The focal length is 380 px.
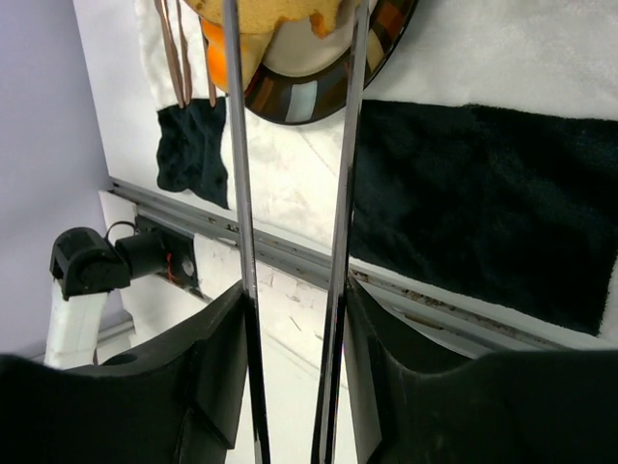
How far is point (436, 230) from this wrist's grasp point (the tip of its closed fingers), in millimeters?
109

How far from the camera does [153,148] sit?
1.702ft

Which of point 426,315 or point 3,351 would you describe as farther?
point 3,351

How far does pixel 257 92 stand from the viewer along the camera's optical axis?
289 millimetres

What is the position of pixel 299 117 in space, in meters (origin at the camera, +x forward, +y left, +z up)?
(0.258, 0.008, 0.079)

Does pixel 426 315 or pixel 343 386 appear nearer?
pixel 426 315

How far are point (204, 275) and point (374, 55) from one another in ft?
1.235

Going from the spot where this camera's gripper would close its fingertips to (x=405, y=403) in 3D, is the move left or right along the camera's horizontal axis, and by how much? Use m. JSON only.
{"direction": "right", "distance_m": 0.018}

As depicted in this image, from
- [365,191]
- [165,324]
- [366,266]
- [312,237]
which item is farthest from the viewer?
[165,324]

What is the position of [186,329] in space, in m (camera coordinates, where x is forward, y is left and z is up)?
(0.092, 0.030, -0.023)

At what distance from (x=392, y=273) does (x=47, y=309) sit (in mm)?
755

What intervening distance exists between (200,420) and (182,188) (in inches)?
16.14

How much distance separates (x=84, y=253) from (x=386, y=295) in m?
0.378

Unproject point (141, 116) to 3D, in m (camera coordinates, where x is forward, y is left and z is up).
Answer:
(0.519, 0.232, 0.162)

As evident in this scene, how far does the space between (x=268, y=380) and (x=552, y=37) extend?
42.0 cm

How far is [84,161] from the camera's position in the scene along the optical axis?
72.3 centimetres

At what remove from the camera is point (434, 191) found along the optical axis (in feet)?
0.715

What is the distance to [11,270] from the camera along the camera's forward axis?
685 millimetres

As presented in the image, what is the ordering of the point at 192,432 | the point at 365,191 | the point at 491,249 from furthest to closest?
1. the point at 365,191
2. the point at 491,249
3. the point at 192,432

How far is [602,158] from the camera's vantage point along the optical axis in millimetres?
156

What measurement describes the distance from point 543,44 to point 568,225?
79 mm

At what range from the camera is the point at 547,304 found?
186 millimetres

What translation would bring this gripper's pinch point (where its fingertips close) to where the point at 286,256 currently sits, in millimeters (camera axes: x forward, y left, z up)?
(210, 18, -1)

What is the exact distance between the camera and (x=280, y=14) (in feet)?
0.697

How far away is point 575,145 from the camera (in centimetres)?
16.1

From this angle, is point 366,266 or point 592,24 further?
point 366,266

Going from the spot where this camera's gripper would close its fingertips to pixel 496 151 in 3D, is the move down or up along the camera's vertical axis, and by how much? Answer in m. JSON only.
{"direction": "up", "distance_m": 0.060}
